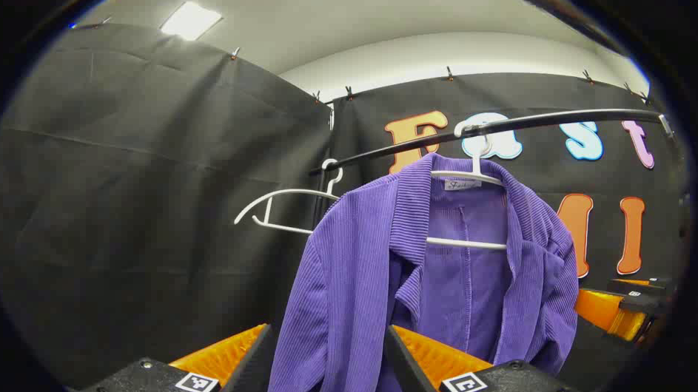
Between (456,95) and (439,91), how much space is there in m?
0.092

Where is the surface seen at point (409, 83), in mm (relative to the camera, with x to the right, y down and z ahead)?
(314, -661, 1072)

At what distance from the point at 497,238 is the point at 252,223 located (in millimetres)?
752

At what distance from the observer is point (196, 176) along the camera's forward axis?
0.652 metres

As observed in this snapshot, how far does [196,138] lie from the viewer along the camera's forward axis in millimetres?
672

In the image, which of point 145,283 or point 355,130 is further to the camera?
point 355,130

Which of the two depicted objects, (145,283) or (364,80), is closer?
(145,283)

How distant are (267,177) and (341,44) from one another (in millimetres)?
2493

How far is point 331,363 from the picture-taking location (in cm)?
19.6

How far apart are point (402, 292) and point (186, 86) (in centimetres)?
99.8

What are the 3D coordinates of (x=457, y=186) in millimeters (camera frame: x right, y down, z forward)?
(143, -17, 288)

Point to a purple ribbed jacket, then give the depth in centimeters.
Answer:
[370,295], 21.8 centimeters

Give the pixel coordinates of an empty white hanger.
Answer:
(283, 209)

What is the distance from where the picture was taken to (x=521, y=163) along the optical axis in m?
0.643

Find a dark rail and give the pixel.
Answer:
[528, 123]

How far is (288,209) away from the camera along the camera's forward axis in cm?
92.5

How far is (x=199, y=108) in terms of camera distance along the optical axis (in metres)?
0.693

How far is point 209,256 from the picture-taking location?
2.061 ft

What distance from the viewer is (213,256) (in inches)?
25.19

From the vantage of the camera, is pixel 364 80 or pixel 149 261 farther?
pixel 364 80
